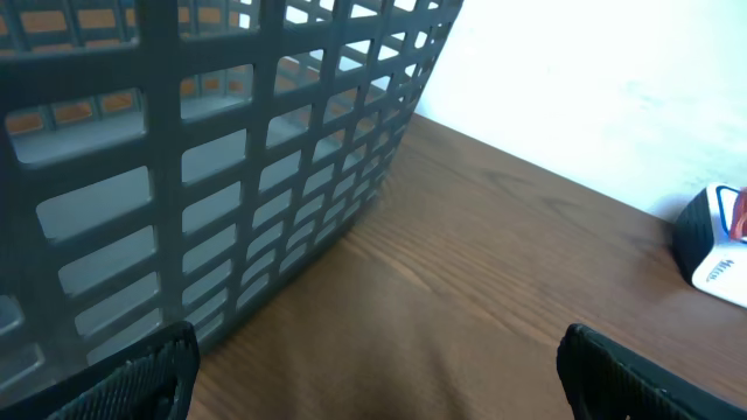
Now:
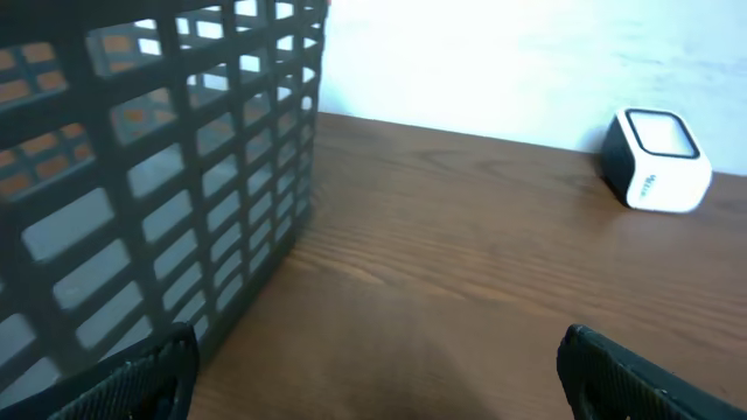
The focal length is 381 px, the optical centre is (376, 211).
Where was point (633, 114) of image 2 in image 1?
[724, 192]
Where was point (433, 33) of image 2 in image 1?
[535, 57]
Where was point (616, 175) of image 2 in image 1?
[687, 250]
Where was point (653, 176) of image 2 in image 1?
[729, 262]
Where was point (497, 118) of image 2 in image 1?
[574, 158]
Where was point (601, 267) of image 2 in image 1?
[652, 339]
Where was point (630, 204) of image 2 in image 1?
[695, 283]
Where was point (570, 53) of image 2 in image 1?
[672, 112]
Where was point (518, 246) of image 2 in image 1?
[569, 293]
